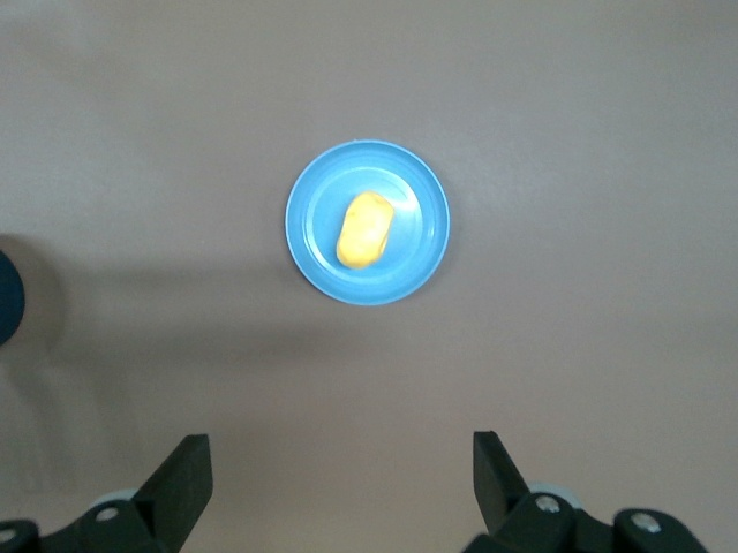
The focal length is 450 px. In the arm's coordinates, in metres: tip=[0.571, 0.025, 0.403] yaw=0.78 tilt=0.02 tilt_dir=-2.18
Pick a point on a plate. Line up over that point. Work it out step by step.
Plate: at (354, 167)
Where the gripper would land: (367, 287)
Offset right in the image ≈ -0.014 m
Offset up in the image ≈ 0.148 m
Image right, in the arm's axes = (cos(yaw), sin(yaw)) = (cos(0.78), sin(0.78)) = (0.711, 0.703)
Image up, in the arm's axes = (-sin(yaw), cos(yaw)) = (-0.703, 0.711)
Move = offset right · image right + offset up · image up = -0.014 · (0.711, 0.703) + 0.148 · (-0.703, 0.711) = (-0.114, 0.095) m
Target = tip + move = (0.571, 0.025) + (-0.114, 0.095) = (0.457, 0.120) m
Length of the move = √((-0.114)² + 0.095²) = 0.148 m
Lined up before the move (within 0.02 m)? 0.148 ≥ 0.02, so no
